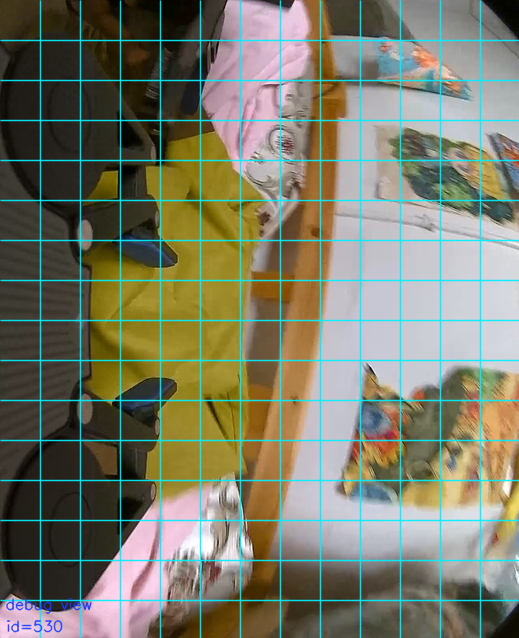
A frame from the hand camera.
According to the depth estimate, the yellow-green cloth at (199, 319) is 27.9 centimetres from the camera.
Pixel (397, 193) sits 51.2 centimetres from the camera.
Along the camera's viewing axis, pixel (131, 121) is 6.7 centimetres out.
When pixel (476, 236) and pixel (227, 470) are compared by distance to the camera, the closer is pixel (227, 470).
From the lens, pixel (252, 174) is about 44.4 centimetres away.
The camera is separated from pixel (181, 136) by 27.9 centimetres.
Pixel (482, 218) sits 43.9 centimetres from the camera.
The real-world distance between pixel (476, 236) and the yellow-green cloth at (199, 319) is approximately 57.0 centimetres.
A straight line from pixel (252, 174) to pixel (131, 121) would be 42.4 centimetres long.
